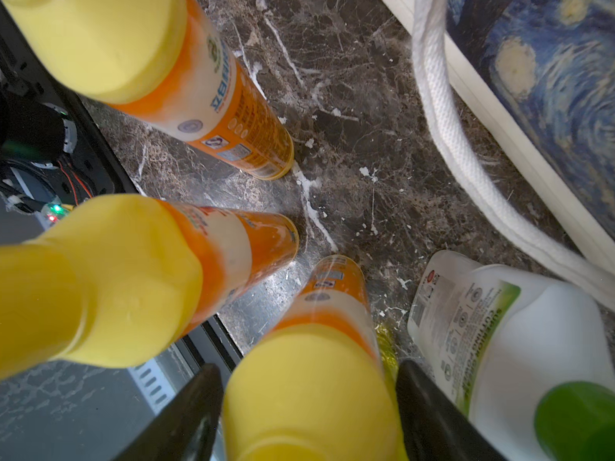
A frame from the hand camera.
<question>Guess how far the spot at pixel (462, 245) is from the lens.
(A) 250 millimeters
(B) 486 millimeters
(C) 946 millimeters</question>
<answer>A</answer>
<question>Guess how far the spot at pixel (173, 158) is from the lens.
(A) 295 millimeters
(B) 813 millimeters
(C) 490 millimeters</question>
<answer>A</answer>
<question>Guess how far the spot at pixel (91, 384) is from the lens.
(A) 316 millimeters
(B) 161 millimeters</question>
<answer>A</answer>
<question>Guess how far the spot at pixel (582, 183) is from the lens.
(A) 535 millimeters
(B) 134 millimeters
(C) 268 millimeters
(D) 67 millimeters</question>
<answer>B</answer>
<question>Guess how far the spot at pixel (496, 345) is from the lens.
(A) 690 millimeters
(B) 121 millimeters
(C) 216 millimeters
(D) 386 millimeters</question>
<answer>B</answer>
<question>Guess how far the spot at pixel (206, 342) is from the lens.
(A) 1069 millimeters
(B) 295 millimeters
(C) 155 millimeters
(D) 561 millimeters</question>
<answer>B</answer>
